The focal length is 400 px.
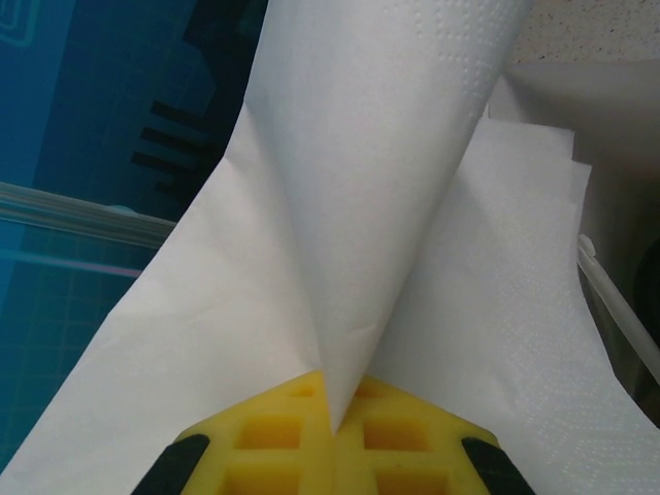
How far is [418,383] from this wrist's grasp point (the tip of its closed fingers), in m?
0.025

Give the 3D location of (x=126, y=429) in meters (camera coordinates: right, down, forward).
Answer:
(-0.048, 0.043, 0.093)

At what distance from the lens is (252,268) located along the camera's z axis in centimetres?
9.9

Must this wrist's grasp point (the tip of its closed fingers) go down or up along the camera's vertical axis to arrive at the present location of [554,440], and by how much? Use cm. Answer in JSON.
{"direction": "down", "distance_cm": 2.0}

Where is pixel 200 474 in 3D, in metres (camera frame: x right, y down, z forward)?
(-0.018, 0.031, 0.054)

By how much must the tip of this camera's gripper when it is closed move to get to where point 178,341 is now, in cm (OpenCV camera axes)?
(-3.8, -1.1, 0.4)

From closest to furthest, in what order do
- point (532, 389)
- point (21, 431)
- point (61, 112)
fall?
1. point (532, 389)
2. point (21, 431)
3. point (61, 112)

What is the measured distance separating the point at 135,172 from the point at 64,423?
57.8 centimetres

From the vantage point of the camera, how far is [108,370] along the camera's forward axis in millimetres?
94

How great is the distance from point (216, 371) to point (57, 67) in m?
0.539

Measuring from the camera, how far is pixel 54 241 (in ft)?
1.884

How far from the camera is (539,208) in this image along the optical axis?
147 mm

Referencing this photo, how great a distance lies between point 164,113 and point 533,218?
53.4 centimetres

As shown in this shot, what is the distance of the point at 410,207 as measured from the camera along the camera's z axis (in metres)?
0.063

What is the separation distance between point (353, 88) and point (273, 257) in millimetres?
46

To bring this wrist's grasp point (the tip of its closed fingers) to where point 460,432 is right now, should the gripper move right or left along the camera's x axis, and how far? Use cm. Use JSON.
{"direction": "right", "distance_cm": 2.0}

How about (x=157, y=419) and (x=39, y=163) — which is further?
(x=39, y=163)

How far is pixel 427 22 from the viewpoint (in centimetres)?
6.2

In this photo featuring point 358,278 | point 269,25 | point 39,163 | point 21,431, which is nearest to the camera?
point 358,278

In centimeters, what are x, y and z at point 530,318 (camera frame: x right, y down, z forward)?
(6.4, 2.3, 12.8)

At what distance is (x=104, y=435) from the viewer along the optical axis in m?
0.093

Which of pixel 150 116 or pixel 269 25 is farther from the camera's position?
pixel 150 116

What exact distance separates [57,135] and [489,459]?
2.082 ft

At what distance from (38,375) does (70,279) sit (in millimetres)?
143

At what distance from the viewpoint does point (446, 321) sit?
0.118m

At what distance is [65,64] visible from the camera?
473 millimetres

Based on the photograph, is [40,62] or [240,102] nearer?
[40,62]
